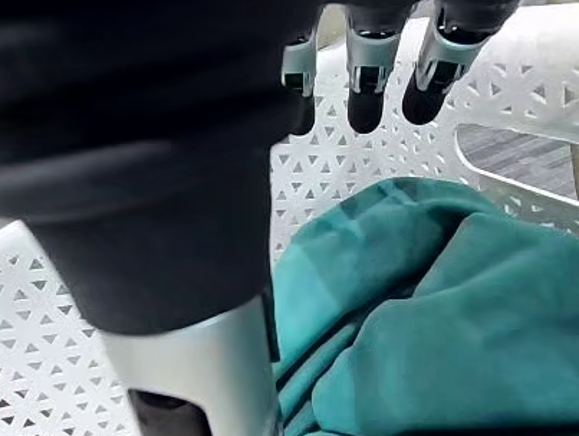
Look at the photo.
camera depth of the point at column 540, row 200 (metres):
0.152
the point at column 573, row 66 depth (from camera) (metres):
0.132
the point at column 23, row 215 camera depth (metres):
0.047
depth at the point at column 216, row 344 (metres):
0.058
depth diff the point at column 566, row 354 - the point at column 267, row 340 (metres):
0.049
real distance the point at column 573, row 66 to the point at column 267, row 340 (metres):
0.127
the point at column 229, row 230 → the point at column 216, row 344 length (metres):
0.016
measured distance the point at column 540, row 200 to the point at column 566, row 354 (metres):
0.057
